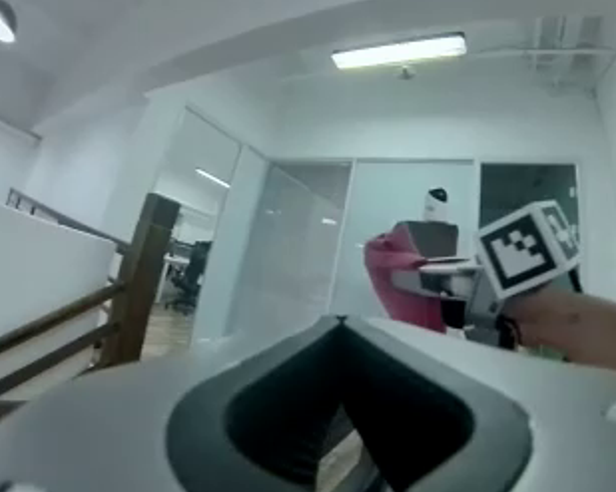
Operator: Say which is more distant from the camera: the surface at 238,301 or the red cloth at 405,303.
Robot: The surface at 238,301 is further away.
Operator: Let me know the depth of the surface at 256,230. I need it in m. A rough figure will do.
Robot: I'd estimate 3.5 meters.
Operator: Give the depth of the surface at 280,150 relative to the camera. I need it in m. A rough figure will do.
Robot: Estimated at 3.4 meters.
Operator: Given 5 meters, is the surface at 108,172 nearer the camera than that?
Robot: Yep.
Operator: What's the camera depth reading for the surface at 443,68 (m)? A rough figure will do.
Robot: It's roughly 2.5 meters from the lens.
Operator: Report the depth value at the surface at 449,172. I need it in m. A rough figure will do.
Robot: Maybe 2.5 meters.
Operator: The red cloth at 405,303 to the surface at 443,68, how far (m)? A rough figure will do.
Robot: My estimate is 3.1 meters.
